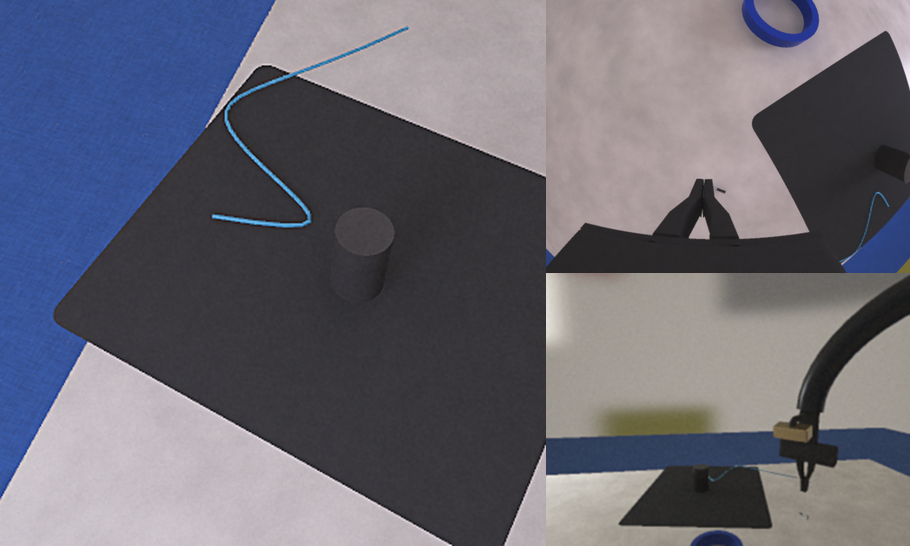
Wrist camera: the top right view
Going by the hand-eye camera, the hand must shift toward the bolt down.
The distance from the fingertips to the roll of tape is 6.9 in.
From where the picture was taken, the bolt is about 8.7 in away.
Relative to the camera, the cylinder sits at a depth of 6.9 in.
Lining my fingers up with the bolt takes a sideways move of 0.5 in to the right.
